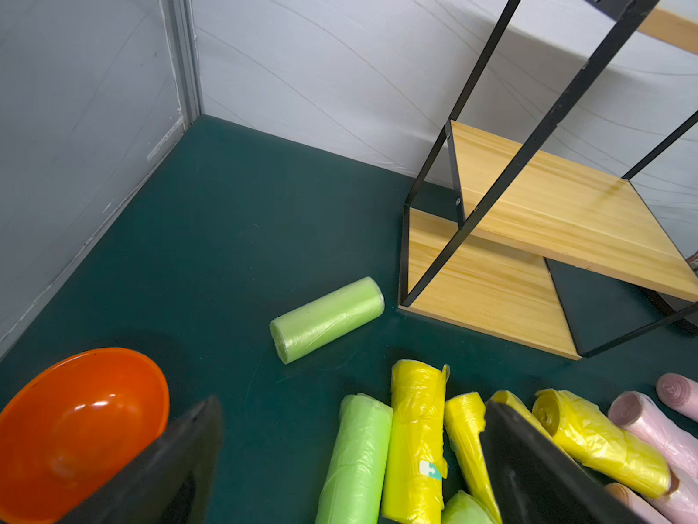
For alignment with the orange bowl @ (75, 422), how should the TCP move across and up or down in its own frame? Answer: It's 9.2 in left and 5.6 in down.
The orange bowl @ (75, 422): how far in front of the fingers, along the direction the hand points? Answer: Roughly 3.8 in ahead of the tips.
